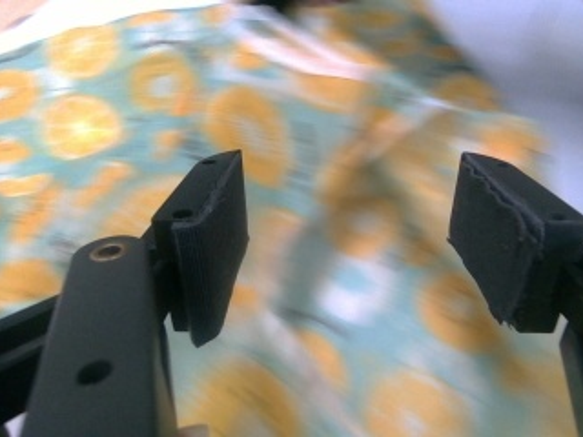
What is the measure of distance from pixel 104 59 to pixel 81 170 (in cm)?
8.9

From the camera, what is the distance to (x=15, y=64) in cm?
28.8

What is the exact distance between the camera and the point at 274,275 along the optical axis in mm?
200

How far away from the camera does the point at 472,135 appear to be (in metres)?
0.224

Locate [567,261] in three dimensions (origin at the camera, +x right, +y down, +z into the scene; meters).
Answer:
(0.056, 0.009, 0.075)

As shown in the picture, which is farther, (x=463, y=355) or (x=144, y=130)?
(x=144, y=130)

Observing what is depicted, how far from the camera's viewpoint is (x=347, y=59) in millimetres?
248

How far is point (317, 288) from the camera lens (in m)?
0.194

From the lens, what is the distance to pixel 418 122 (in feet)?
0.732

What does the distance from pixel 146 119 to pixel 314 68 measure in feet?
0.378

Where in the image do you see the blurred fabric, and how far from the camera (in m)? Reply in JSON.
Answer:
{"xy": [75, 117], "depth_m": 0.274}

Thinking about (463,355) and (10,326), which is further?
(463,355)

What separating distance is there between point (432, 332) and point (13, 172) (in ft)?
0.848

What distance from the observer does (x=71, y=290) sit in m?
0.070

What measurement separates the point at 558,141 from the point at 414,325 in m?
0.156

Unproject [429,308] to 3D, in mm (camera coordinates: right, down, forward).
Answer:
(66, 43, 184)

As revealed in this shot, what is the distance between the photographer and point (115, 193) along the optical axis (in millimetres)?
242

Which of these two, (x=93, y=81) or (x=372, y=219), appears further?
(x=93, y=81)
